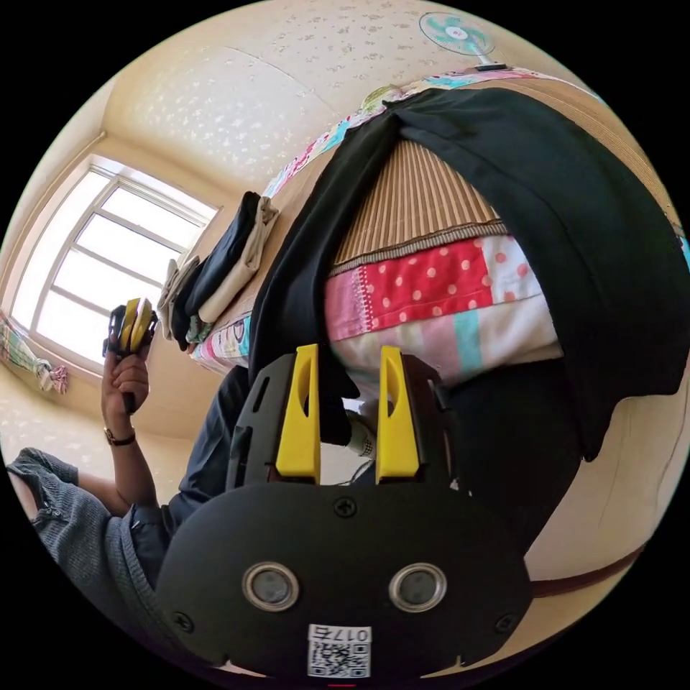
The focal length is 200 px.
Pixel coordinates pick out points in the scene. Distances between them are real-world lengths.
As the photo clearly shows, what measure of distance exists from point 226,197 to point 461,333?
298.0 centimetres

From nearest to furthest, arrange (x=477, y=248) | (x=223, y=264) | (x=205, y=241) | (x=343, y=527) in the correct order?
(x=343, y=527) < (x=477, y=248) < (x=223, y=264) < (x=205, y=241)

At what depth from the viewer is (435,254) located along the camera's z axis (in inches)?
7.09

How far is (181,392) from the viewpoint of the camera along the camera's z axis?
5.676ft

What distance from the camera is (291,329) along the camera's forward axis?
321 mm

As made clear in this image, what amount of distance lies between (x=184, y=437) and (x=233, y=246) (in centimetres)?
240.7

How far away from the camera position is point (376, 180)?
28.5 cm

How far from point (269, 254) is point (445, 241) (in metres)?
0.508

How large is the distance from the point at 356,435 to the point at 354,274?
83.6 centimetres

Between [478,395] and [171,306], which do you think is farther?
[171,306]

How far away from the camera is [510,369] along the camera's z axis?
0.169m

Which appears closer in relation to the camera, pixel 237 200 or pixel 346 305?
pixel 346 305

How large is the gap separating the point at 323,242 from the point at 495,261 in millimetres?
238

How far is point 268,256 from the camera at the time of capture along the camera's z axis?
20.08 inches

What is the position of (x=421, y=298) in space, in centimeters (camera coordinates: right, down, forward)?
(7.8, -6.0, 19.2)

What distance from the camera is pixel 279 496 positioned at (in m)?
0.047

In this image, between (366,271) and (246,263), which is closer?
(366,271)

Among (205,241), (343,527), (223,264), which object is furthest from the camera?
(205,241)

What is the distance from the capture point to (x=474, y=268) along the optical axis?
156 millimetres

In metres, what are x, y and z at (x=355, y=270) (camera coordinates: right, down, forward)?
(0.012, -0.109, 0.240)

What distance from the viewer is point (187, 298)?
686mm

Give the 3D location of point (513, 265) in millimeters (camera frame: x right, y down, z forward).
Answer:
(149, -81, 129)

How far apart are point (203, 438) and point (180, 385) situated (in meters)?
1.825
